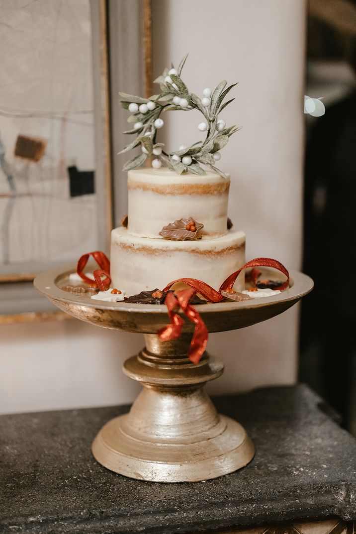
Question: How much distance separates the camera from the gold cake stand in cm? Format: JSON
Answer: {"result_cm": 101.4}

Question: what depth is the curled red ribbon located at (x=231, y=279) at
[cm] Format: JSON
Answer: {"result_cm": 98.2}

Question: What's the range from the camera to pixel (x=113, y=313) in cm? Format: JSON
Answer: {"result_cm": 92.5}

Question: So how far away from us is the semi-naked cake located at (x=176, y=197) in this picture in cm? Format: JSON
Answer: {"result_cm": 96.9}

